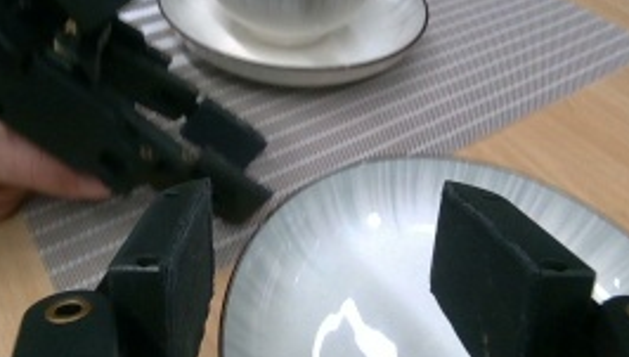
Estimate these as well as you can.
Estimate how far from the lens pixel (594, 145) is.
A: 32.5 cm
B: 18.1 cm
A
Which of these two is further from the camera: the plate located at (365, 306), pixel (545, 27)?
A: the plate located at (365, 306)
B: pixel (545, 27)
B
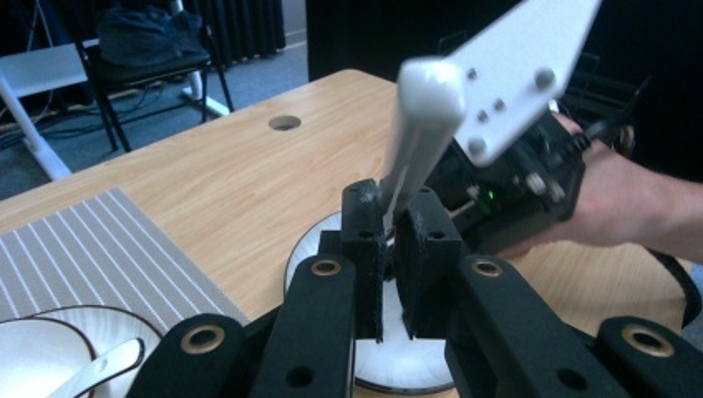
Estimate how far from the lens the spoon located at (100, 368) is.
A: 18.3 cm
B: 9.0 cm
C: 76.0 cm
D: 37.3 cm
A
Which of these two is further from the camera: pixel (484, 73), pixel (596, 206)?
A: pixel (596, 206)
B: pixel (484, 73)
A
